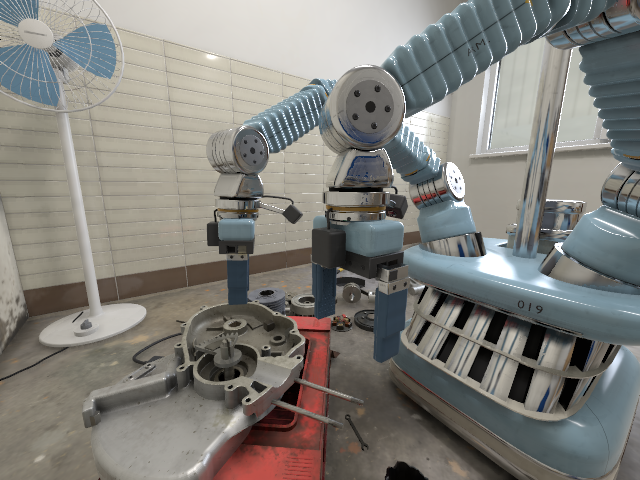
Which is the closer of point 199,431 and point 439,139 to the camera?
point 199,431

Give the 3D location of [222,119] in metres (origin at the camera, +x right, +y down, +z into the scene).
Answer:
(-0.519, -0.641, 1.411)

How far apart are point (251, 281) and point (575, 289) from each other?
138.0 centimetres

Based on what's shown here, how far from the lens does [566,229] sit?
26.54 inches

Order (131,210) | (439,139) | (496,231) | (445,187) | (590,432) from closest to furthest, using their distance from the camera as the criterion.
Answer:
(590,432) → (445,187) → (131,210) → (496,231) → (439,139)

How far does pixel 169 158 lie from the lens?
1.303 metres

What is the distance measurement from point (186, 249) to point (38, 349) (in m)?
0.655

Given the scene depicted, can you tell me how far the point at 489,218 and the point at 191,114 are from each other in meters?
2.458

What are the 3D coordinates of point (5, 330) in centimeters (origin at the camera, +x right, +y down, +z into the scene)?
(-108.7, 31.3, 91.7)

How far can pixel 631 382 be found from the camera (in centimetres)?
55.0

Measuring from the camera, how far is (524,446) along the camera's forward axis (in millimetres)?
475

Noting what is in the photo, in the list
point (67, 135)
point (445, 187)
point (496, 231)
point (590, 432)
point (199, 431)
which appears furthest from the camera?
point (496, 231)

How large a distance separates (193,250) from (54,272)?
54.8 centimetres

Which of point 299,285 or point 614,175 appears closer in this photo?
point 614,175

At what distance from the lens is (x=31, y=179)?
3.440 ft

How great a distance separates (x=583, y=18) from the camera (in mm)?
255

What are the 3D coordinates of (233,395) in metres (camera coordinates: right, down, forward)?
(-0.119, 0.213, 0.364)

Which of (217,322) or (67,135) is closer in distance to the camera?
(217,322)

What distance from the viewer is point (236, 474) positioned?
0.326 meters

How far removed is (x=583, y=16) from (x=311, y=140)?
158.2 cm

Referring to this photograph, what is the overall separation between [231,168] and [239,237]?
0.102 meters

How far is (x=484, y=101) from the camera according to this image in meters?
2.365

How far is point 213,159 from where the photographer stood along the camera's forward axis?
0.396 metres
